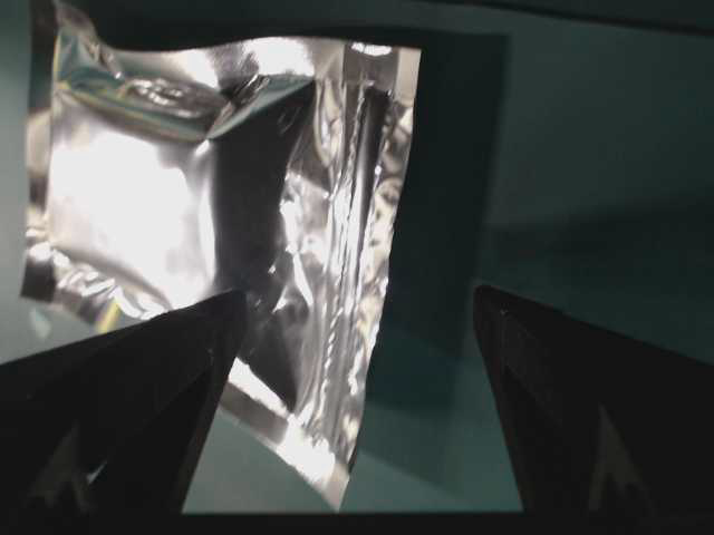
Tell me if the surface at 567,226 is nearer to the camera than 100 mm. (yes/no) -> No.
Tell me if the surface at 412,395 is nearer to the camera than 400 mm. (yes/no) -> Yes.
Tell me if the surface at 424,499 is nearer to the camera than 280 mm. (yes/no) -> Yes.
